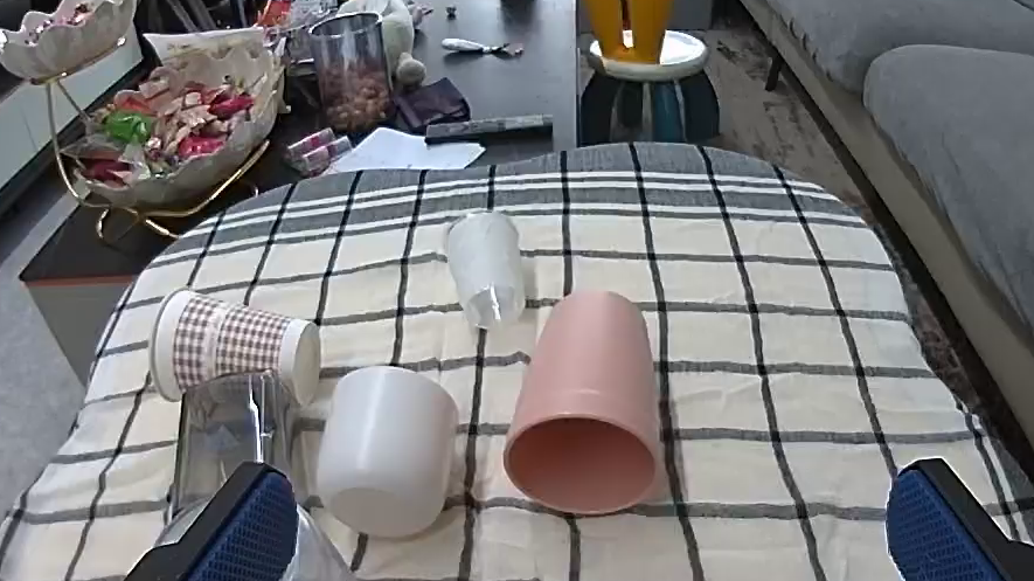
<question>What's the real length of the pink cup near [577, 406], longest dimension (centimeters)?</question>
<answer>Around 11.8 cm.</answer>
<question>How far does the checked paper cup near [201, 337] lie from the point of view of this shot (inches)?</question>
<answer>Around 14.7 in.</answer>
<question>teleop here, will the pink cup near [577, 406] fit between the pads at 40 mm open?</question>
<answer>No.</answer>
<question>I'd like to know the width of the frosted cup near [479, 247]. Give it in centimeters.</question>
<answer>Around 4.7 cm.</answer>
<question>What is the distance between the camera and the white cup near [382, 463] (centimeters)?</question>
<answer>Around 31.4 cm.</answer>
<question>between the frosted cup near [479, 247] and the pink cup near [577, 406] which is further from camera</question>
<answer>The frosted cup.</answer>
